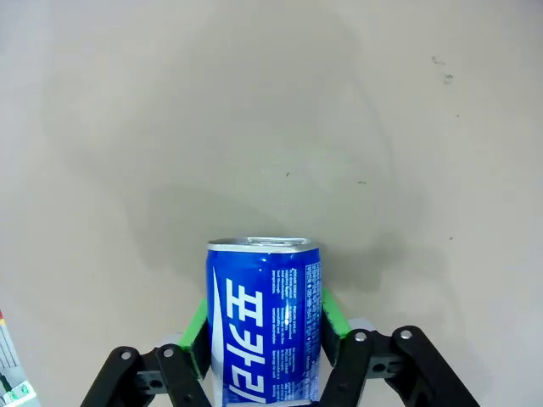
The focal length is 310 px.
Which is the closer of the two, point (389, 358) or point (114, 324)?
point (389, 358)

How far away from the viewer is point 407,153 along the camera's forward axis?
155 mm

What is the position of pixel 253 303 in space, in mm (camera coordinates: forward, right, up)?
(102, -6, -32)

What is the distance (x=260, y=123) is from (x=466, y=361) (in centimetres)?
19.3

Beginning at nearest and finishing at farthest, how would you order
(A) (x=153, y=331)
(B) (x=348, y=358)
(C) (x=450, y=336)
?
(B) (x=348, y=358)
(C) (x=450, y=336)
(A) (x=153, y=331)

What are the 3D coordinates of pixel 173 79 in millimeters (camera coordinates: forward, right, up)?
(176, -63, 85)

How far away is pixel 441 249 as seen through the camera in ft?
0.494

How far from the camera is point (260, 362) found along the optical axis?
0.329 feet

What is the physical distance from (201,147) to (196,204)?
0.034 metres

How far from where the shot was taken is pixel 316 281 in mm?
112

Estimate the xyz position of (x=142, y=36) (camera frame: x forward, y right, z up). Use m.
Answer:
(0.181, -0.094, 0.127)

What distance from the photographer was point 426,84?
15.4cm

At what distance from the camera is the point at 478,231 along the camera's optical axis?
0.147m

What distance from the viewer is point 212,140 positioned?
17.0 centimetres

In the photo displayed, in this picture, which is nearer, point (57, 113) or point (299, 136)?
point (299, 136)

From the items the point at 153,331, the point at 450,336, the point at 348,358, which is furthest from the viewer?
the point at 153,331

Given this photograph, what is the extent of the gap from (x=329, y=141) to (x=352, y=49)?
61mm

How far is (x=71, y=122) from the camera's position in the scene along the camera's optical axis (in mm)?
187

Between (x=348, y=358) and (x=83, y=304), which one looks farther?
(x=83, y=304)

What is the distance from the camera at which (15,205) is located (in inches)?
7.68

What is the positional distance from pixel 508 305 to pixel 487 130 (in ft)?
0.361

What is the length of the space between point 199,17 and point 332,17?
0.089 metres

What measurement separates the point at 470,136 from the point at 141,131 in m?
0.203
